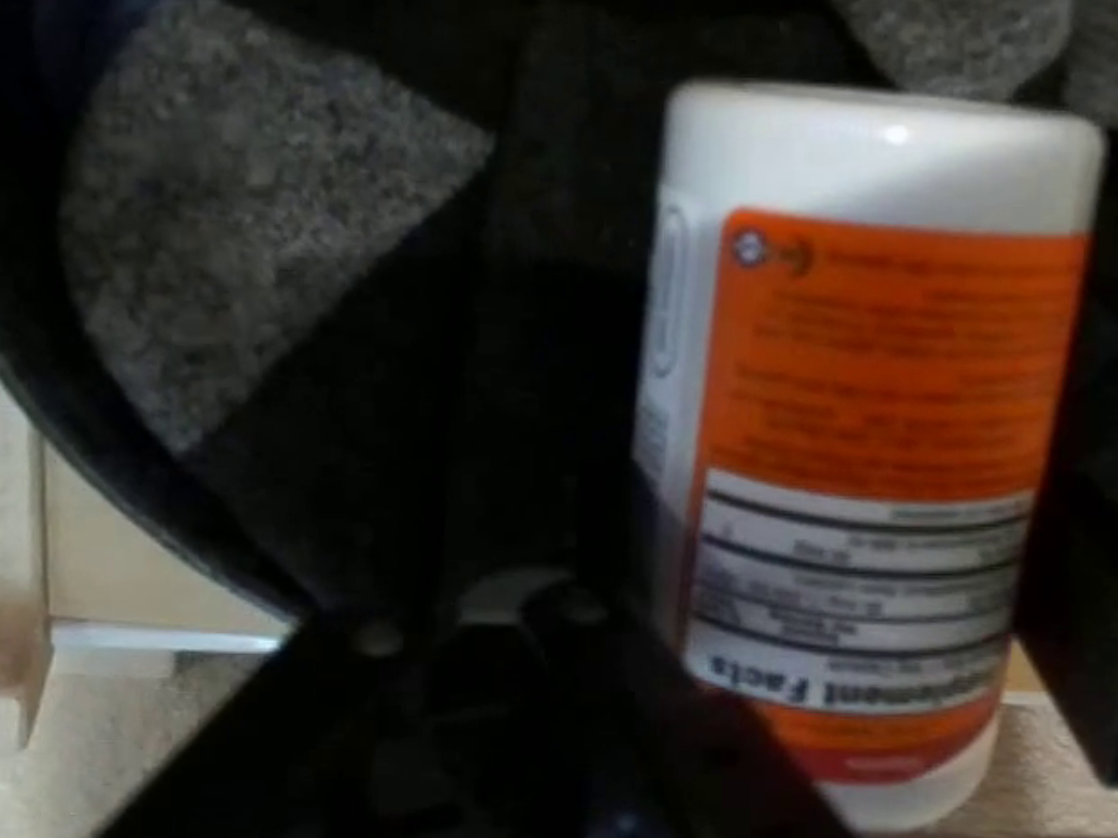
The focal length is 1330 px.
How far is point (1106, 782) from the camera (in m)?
0.142
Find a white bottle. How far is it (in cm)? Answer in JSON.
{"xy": [867, 212], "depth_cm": 13.7}
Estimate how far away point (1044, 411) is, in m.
0.152
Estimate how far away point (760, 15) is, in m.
0.179
